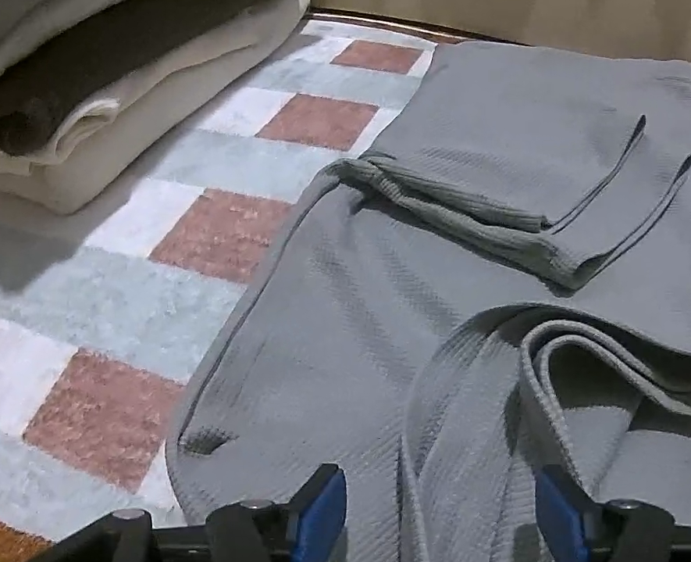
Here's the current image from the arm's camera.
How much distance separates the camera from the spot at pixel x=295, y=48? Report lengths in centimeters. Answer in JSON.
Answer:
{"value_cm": 52.0}
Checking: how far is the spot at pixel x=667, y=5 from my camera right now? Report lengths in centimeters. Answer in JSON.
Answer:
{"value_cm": 45.2}
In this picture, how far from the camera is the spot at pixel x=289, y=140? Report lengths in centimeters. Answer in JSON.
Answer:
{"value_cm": 39.9}
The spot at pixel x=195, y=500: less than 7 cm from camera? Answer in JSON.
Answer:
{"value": false}
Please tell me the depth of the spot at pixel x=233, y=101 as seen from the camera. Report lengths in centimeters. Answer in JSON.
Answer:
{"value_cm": 44.3}
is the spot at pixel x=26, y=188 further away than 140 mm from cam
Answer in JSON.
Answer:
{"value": true}
